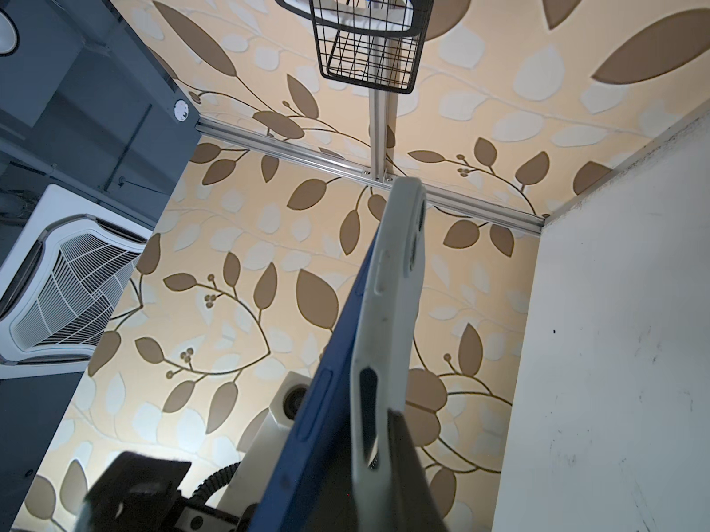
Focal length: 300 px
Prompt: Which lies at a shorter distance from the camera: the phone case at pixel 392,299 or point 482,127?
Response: The phone case at pixel 392,299

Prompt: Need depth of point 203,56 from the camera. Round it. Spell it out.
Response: Sixty-one centimetres

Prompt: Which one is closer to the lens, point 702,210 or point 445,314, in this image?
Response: Point 702,210

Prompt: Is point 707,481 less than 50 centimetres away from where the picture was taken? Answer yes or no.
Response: Yes

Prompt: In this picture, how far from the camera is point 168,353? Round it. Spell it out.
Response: Seventy-three centimetres

